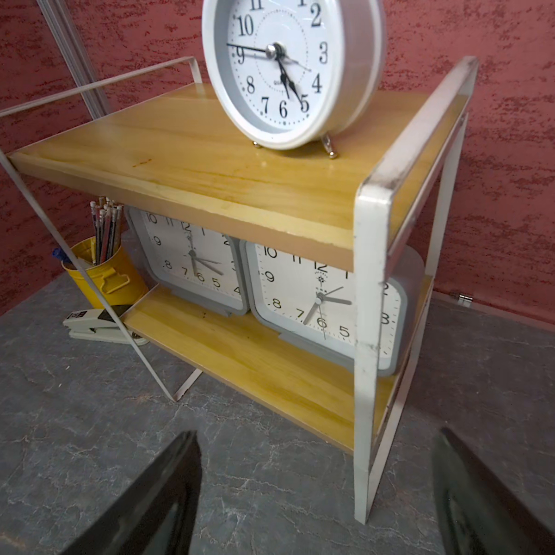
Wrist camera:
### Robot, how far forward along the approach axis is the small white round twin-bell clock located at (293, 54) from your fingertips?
Roughly 0.116 m.

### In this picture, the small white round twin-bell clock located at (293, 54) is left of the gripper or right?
That's left.

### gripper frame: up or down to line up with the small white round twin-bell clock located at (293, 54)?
Go up.

